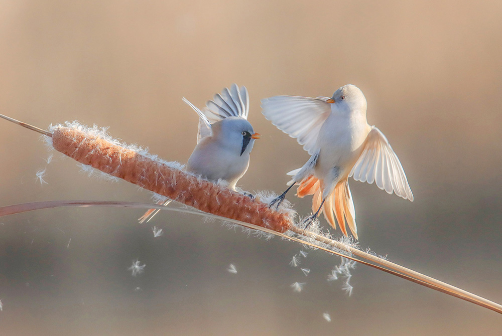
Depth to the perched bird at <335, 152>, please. Roughly 14.9 in.
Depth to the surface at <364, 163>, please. Roughly 16.3 in.
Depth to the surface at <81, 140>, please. Roughly 13.7 in.
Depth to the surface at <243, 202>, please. Roughly 13.8 in.
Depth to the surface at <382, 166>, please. Roughly 15.6 in.
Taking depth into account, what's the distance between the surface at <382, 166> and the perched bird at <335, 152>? Roughly 1.8 in.
